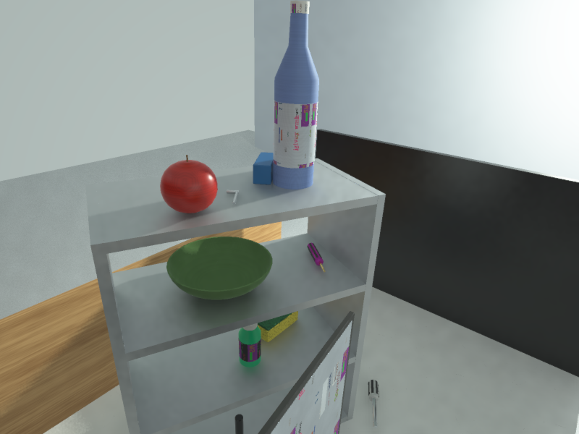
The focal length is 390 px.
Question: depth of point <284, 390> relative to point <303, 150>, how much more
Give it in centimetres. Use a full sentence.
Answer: The additional distance from the camera to point <284, 390>, beyond point <303, 150>, is 31.3 cm.

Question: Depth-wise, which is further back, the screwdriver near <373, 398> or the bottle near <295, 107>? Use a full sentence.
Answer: Out of the screwdriver near <373, 398> and the bottle near <295, 107>, the one further from the camera is the screwdriver.

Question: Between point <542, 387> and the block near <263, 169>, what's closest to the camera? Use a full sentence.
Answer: Of the two, point <542, 387> and the block near <263, 169>, the one nearest the camera is the block near <263, 169>.

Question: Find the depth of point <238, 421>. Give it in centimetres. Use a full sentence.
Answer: Point <238, 421> is at a depth of 83.6 cm.

